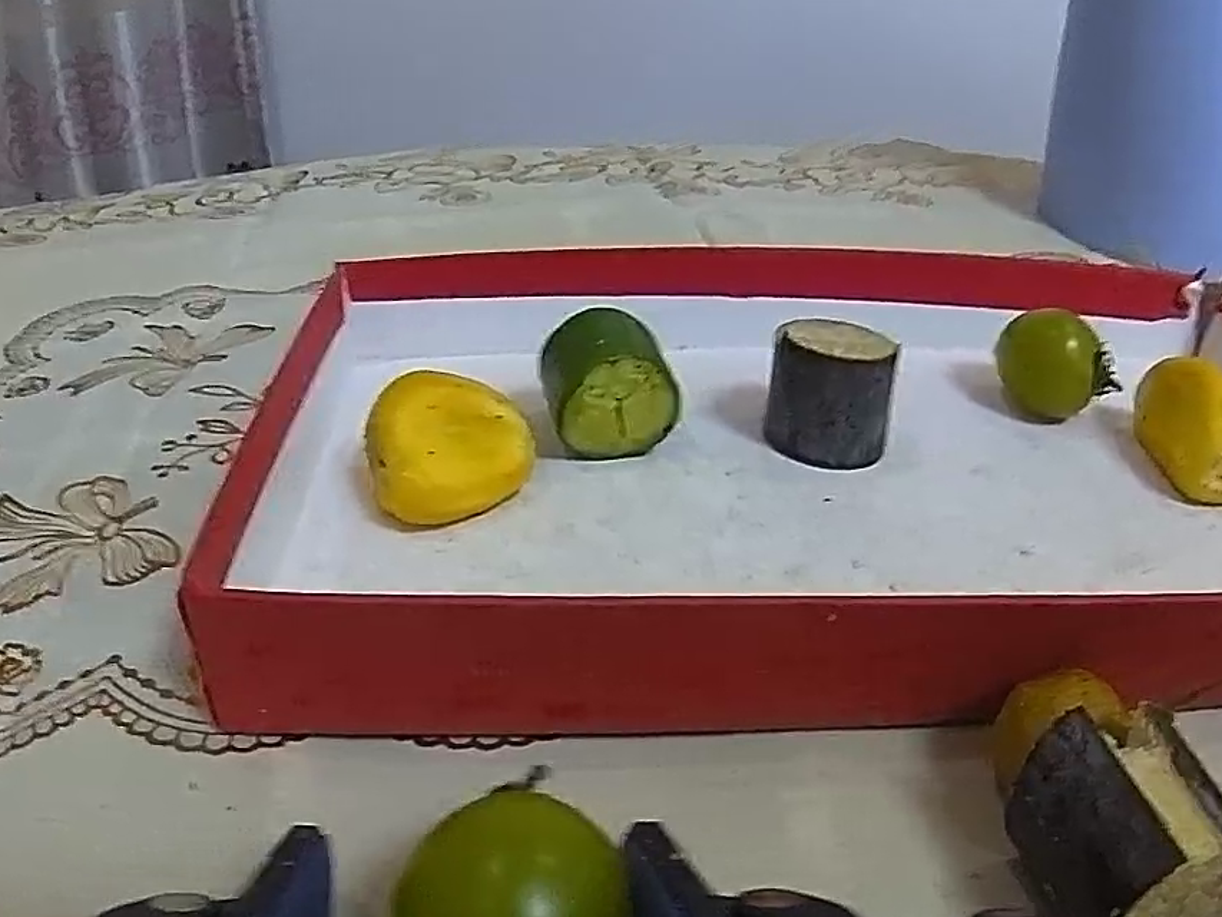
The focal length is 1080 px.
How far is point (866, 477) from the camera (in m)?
0.268
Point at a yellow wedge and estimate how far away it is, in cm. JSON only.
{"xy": [1198, 431], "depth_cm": 24.6}
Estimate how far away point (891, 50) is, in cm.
102.7
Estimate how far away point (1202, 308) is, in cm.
31.5
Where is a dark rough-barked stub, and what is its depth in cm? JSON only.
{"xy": [833, 391], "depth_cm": 25.8}
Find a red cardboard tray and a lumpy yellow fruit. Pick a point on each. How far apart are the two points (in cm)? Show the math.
Red cardboard tray: pixel (772, 654), depth ~ 18.0 cm
Lumpy yellow fruit: pixel (446, 449), depth ~ 25.1 cm
Offset across the image ~ 7.3 cm
Depth offset = 25.1 - 18.0 = 7.1 cm
Distance = sqrt(offset across the image**2 + depth offset**2) = sqrt(7.3**2 + 7.1**2) = 10.2 cm
